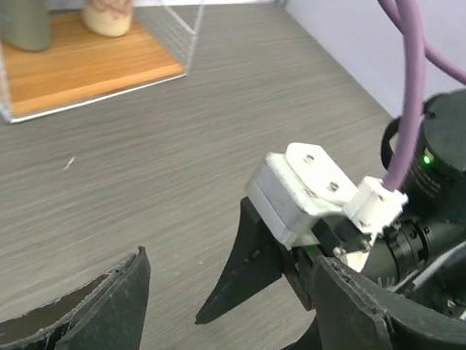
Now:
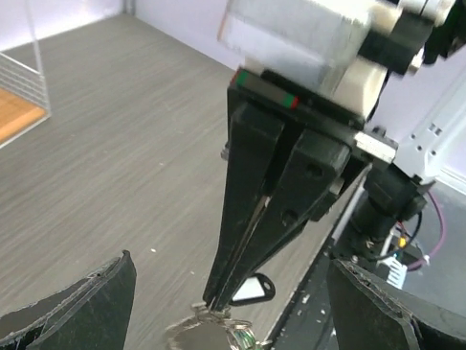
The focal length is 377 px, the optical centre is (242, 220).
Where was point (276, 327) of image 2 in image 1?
hidden
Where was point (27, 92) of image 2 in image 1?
[173, 48]
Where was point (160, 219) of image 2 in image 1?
hidden
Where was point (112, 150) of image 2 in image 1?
[230, 124]
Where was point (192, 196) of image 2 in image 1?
hidden
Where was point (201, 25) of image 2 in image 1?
[346, 35]
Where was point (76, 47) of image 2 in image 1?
[225, 21]
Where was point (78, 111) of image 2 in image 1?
[211, 79]
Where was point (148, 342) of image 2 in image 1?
hidden
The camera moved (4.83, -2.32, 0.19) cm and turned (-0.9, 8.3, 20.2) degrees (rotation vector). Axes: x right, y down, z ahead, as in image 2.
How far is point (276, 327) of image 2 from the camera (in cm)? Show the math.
Same point in image 1: hidden, so can't triangulate
Depth by eye ≈ 48.0 cm
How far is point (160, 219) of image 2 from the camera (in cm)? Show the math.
Same point in image 1: hidden, so can't triangulate
Depth by eye ≈ 54.6 cm
